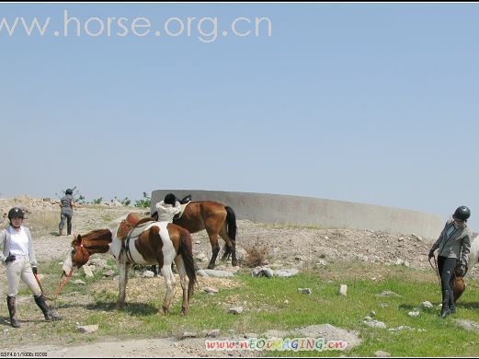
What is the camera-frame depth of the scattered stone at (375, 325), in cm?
1033.6
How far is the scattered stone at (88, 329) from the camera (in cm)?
996.1
